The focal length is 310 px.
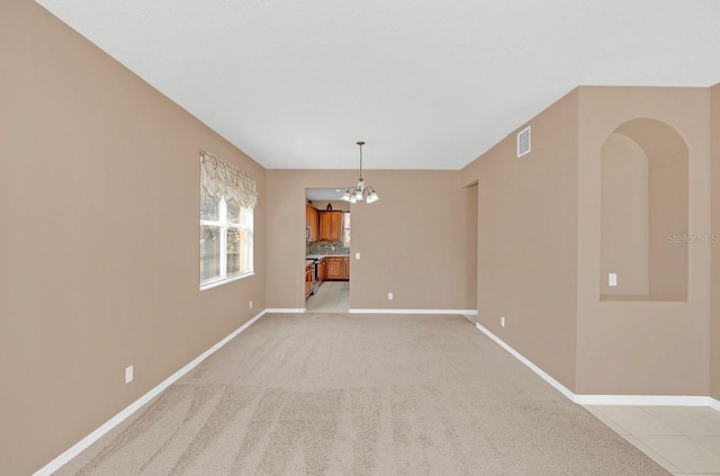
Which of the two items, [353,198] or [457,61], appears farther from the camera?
[353,198]

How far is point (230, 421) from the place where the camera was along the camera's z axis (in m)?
2.29

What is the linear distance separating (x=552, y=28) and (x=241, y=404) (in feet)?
11.3

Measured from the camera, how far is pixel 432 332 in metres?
4.55

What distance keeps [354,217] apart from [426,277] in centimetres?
171

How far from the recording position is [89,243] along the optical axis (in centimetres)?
202

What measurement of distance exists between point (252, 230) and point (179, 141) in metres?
2.15

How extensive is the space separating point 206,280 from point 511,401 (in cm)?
356

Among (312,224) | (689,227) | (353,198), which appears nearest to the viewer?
(689,227)

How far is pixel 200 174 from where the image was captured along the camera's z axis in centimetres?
347

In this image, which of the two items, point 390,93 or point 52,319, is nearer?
point 52,319

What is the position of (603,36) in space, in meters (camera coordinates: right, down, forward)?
(1.51, -1.25, 1.92)

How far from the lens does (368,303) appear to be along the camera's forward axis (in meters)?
5.65

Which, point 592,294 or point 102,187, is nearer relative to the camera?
point 102,187

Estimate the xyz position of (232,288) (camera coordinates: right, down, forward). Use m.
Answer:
(-1.76, 0.70, 4.27)

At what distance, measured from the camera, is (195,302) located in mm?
3348

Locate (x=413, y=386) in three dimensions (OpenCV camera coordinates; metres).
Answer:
(0.50, 1.38, 2.87)

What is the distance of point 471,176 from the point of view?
5.11 meters

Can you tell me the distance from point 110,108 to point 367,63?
1.85 meters

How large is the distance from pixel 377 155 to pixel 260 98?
224 centimetres

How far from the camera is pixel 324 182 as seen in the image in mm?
5613

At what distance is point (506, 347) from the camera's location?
3840mm

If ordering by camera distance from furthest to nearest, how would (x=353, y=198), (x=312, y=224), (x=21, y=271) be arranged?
(x=312, y=224), (x=353, y=198), (x=21, y=271)
